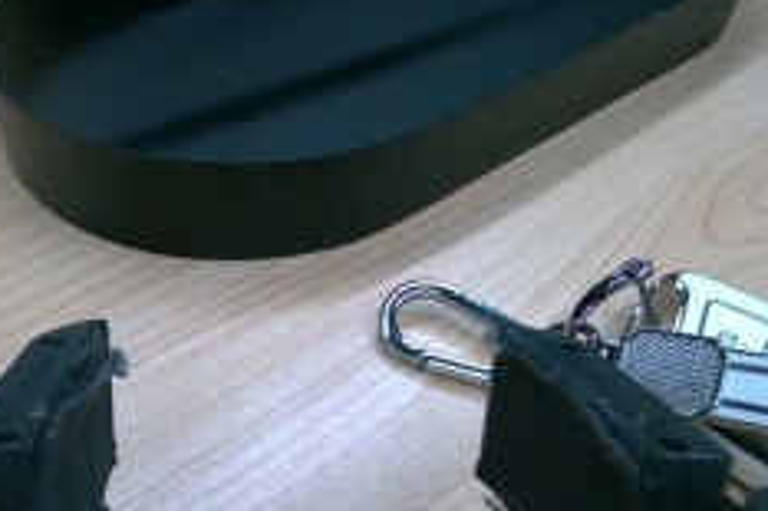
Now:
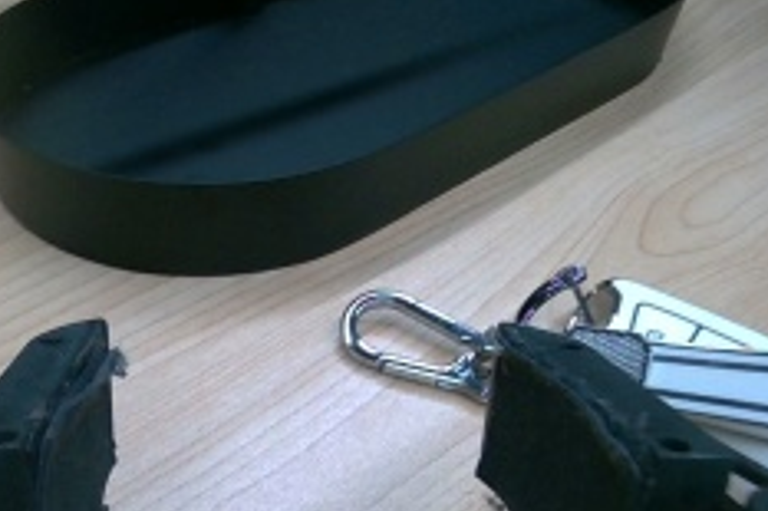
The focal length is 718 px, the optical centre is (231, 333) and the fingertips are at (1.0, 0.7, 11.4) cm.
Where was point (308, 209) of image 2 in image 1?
[343, 189]
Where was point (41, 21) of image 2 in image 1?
out of view
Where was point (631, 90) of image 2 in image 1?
[695, 58]
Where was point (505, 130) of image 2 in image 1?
[558, 103]
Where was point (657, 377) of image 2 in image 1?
[731, 387]
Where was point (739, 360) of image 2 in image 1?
out of view
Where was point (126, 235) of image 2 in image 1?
[148, 215]
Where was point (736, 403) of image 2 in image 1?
out of view
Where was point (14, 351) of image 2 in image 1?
[19, 348]
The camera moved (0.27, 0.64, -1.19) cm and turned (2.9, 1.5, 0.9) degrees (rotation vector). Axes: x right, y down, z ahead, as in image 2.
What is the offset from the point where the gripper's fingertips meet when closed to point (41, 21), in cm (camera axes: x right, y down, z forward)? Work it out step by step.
In image 1: out of view, so can't triangulate
Depth ≈ 26.0 cm
Right of the camera = (x − centre x) × depth ÷ focal length = (41 − 231) × 26.0 ÷ 718 = -6.9 cm
Down from the camera = (y − centre y) × depth ÷ focal length = (21 − 333) × 26.0 ÷ 718 = -11.3 cm
Offset = (right, down, depth) − fingertips = (-6.9, -11.3, 26.0) − (1.0, 0.7, 11.4) = (-7.9, -12.0, 14.6) cm
Would the fingertips close on that exact spot? no
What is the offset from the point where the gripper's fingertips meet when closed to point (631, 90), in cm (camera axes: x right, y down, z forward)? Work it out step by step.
In image 1: (695, 58)
Lens distortion: small
With the camera's turn undone = (695, 58) rotated by (-2.9, -1.5, -0.9) degrees = (657, 96)
Shift in x = 657 − 631 = 26 px
Pixels from centre = 657 − 231 = 426 px
Depth = (focal length × move right − pixels from centre × move ahead) ÷ shift = (718 × 0.27 − 426 × (-1.19)) ÷ 26 = (193.86 − (-506.94)) ÷ 26 = 700.8 ÷ 26 = 27.0 cm
Right of the camera ≈ 15.2 cm
Down from the camera ≈ -9.2 cm
Offset = (right, down, depth) − fingertips = (15.2, -9.2, 27.0) − (1.0, 0.7, 11.4) = (14.2, -9.9, 15.6) cm
Would the fingertips close on that exact spot? no
